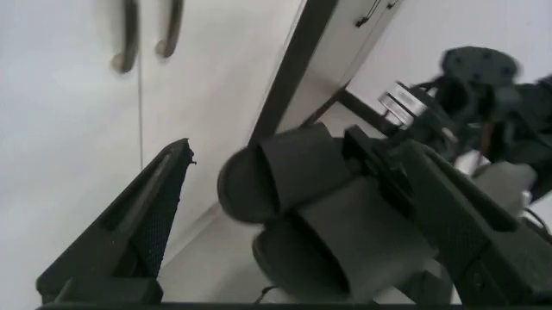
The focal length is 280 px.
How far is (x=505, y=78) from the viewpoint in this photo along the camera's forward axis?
0.804 ft
